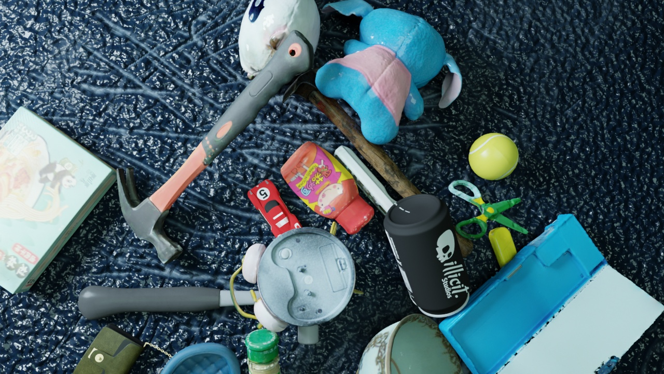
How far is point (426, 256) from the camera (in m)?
0.563
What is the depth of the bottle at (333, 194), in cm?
64.0
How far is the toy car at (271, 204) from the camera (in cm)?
64.7
